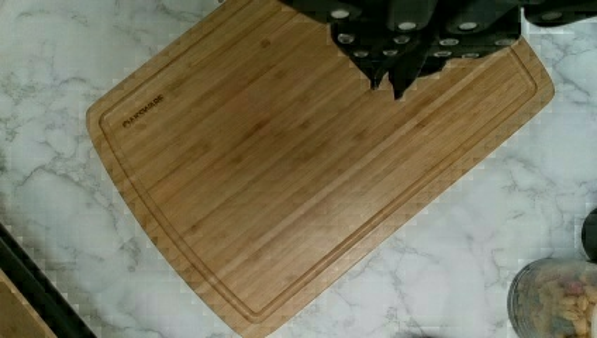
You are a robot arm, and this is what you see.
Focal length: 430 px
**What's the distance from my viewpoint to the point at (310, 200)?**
17.2 inches

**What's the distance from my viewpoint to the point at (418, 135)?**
17.5 inches

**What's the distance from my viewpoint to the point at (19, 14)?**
19.3 inches

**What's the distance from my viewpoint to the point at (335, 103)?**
17.7 inches

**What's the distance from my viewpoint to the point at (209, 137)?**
17.6 inches

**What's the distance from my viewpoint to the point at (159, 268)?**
17.6 inches

